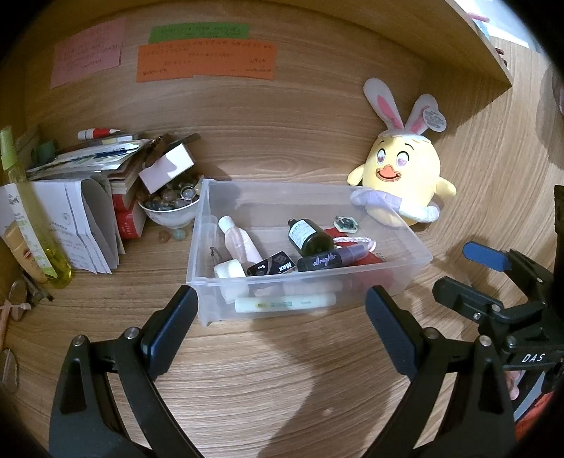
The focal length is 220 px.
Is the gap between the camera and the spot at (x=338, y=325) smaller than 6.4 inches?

No.

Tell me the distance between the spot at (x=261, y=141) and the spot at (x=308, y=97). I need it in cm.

10.9 centimetres.

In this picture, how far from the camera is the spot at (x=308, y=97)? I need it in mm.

308 millimetres.

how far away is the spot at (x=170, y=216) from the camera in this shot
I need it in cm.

25.4 centimetres.

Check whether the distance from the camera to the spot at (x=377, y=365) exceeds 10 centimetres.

Yes.

